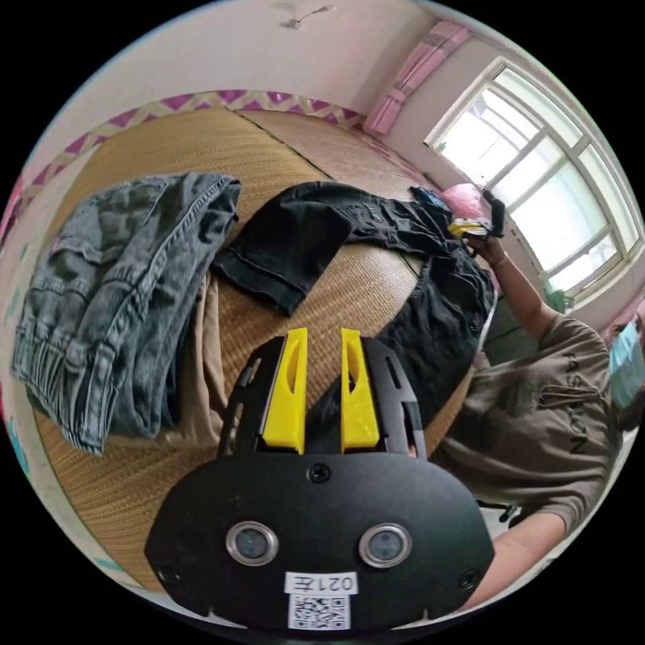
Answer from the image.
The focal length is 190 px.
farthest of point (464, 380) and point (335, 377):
Point (464, 380)
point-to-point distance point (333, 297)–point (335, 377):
14 cm
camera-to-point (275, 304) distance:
29 cm
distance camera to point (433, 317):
43 cm
